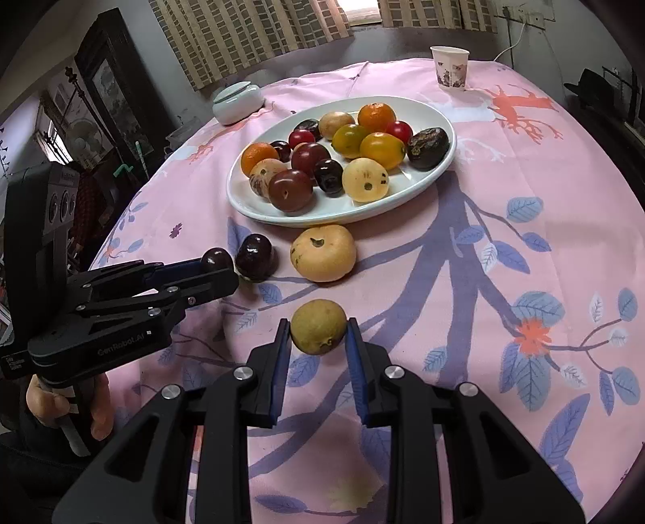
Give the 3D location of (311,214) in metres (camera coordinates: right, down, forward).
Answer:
(-0.007, -0.044, 0.219)

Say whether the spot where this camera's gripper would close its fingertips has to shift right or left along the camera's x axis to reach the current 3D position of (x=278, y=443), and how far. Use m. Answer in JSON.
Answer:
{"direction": "left", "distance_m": 0.025}

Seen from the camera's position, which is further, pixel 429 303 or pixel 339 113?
pixel 339 113

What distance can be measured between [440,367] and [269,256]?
14.6cm

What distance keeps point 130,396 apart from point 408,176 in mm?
338

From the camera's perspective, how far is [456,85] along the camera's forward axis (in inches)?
11.98

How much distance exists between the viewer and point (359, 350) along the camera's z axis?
0.088m

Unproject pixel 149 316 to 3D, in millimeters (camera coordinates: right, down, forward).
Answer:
(-79, 25, 94)

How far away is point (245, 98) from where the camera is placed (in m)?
0.490

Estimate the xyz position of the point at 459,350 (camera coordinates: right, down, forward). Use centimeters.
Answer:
(8.3, 5.1, 12.3)

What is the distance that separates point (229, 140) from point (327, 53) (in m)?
0.858

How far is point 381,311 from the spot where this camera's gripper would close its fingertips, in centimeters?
4.8

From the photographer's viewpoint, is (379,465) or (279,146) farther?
(279,146)

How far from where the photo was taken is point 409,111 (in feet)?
0.836

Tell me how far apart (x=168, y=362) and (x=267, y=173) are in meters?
0.201

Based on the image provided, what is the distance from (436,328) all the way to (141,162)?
6.480 feet

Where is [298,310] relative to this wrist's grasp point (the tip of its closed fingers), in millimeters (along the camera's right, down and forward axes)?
(-11, -14, -11)

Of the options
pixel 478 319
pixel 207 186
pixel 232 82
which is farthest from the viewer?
pixel 232 82

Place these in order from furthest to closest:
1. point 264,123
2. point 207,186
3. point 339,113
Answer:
point 264,123 > point 207,186 > point 339,113

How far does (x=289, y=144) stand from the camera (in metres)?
0.279

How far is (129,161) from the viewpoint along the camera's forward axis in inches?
54.04

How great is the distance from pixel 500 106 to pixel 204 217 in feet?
1.509

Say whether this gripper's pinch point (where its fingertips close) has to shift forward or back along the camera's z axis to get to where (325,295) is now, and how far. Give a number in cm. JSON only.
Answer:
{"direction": "forward", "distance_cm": 4.6}

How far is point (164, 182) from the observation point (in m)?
0.439

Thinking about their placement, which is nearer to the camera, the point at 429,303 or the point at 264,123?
the point at 429,303

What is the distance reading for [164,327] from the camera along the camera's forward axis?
99 millimetres

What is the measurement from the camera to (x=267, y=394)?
68 millimetres
